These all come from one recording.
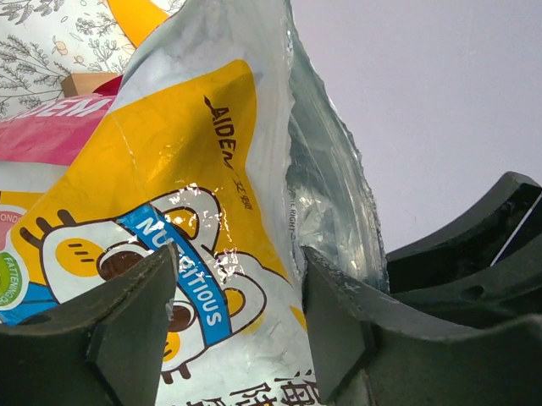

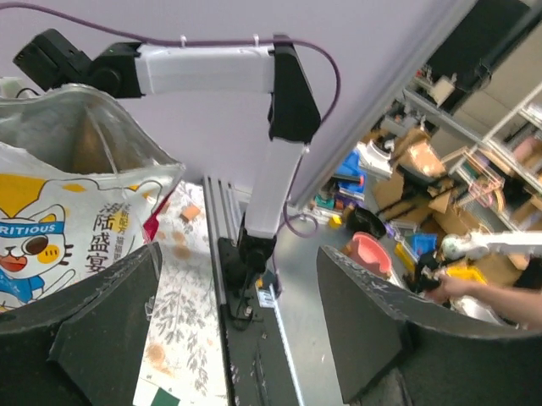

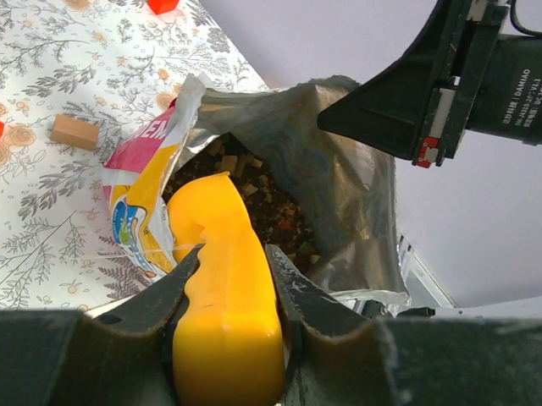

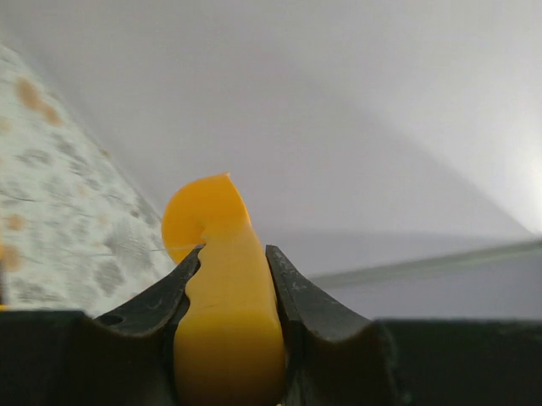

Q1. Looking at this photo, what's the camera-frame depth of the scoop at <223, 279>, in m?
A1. around 0.098 m

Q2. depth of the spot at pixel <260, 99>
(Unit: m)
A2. around 0.542 m

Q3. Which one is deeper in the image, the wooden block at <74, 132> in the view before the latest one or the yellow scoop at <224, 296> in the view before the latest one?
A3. the wooden block

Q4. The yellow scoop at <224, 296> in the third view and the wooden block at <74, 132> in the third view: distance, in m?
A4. around 0.416 m

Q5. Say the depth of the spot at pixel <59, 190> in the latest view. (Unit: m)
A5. around 0.438 m

